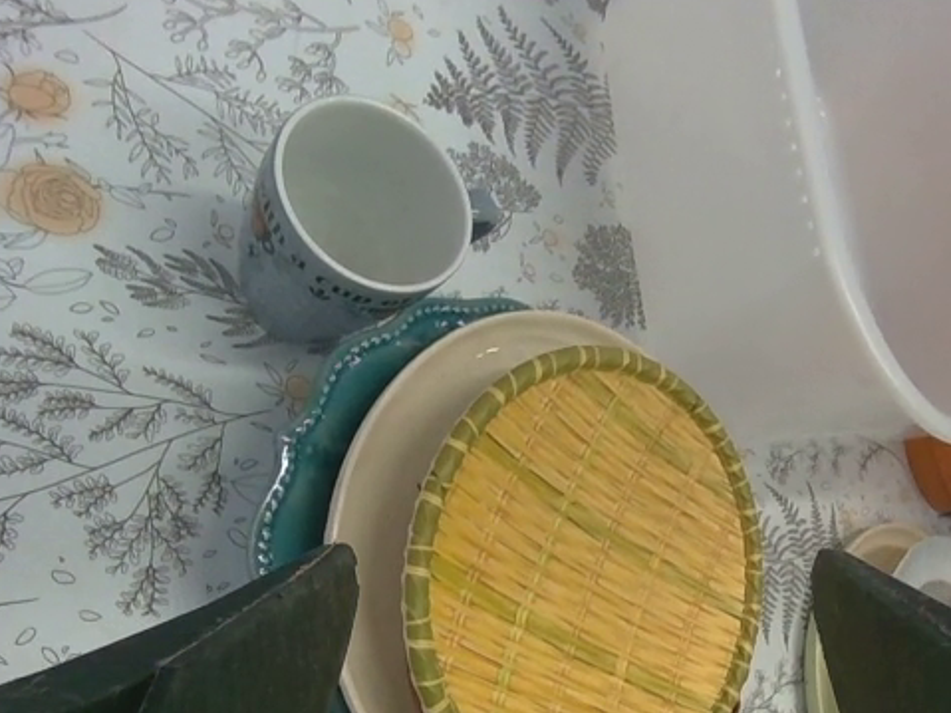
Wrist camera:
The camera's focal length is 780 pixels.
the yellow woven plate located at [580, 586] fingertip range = 6 inches
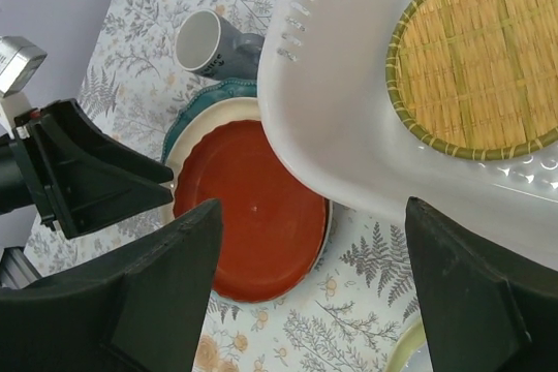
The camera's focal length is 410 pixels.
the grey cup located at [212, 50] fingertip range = 13 inches
